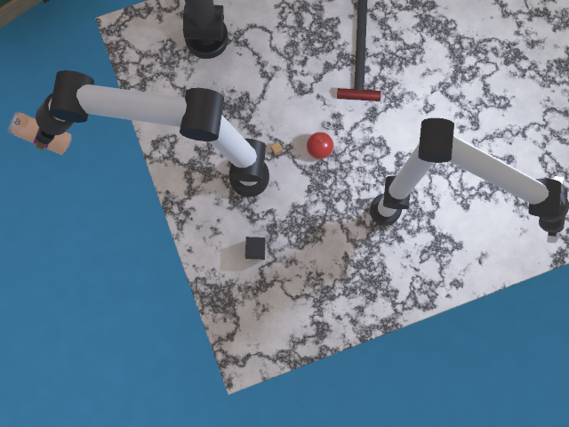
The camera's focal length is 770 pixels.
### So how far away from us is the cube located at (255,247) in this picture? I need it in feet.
~6.1 ft

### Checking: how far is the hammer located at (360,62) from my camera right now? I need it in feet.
~6.5 ft

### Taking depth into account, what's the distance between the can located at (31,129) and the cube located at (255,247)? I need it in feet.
~1.9 ft

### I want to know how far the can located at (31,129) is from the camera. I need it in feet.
~5.7 ft

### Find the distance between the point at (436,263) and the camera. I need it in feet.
~6.2 ft

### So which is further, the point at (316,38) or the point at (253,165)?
the point at (316,38)

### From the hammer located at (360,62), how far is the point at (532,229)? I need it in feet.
~2.0 ft

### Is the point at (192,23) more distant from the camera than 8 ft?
no

